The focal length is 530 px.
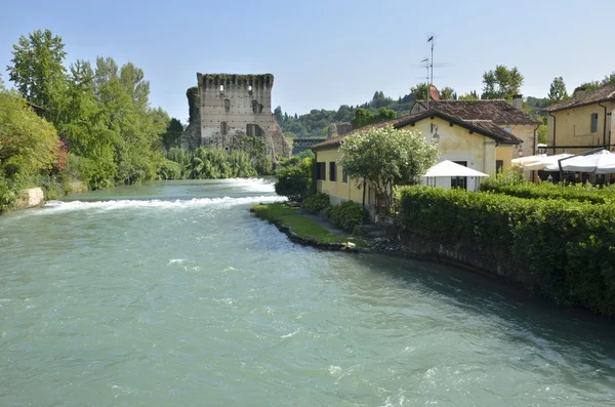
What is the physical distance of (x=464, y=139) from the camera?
22.4 meters

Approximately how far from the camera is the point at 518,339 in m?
9.63

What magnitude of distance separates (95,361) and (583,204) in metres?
9.90

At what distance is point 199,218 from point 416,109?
54.9 ft

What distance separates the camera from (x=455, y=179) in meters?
22.6

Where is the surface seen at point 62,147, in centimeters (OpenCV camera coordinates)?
(-2039, -468, 4384)

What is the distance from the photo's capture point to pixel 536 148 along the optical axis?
121 feet

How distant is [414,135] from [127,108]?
1889 inches

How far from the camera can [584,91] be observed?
1307 inches

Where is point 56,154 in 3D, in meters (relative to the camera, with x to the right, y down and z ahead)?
(-17.20, -3.38, 36.22)

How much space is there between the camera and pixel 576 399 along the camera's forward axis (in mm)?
7383

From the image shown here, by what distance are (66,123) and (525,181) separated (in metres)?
39.8

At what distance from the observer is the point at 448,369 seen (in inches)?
330

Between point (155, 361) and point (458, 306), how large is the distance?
6.56 metres

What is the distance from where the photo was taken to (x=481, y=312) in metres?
11.2

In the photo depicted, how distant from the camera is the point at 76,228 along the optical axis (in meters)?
23.2

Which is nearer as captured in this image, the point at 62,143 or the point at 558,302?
the point at 558,302

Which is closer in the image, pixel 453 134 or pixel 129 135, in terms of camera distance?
pixel 453 134

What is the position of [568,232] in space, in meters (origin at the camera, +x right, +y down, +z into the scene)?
(5.19, 0.57, 10.49)

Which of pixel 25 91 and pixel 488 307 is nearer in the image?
pixel 488 307

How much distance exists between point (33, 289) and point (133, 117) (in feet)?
166

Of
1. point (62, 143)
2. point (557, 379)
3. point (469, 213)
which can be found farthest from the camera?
point (62, 143)

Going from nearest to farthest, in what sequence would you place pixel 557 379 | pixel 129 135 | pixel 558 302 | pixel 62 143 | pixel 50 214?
pixel 557 379
pixel 558 302
pixel 50 214
pixel 62 143
pixel 129 135
